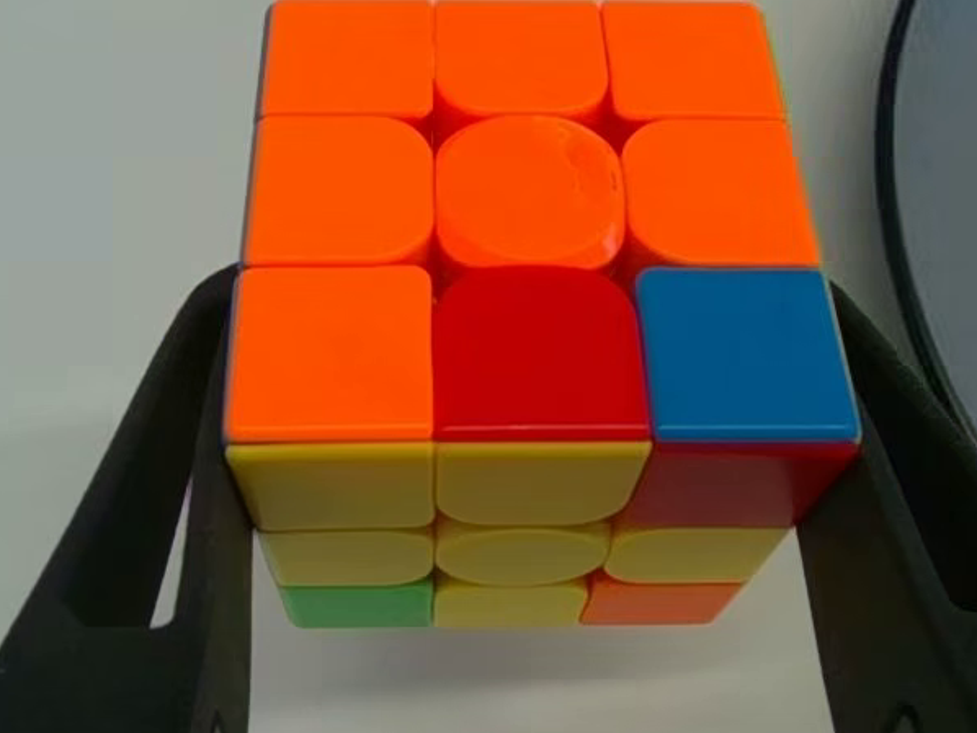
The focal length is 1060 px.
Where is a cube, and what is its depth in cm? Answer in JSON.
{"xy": [546, 422], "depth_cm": 9.8}
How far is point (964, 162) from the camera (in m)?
0.195
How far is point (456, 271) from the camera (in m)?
0.107
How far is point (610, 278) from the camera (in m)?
0.110
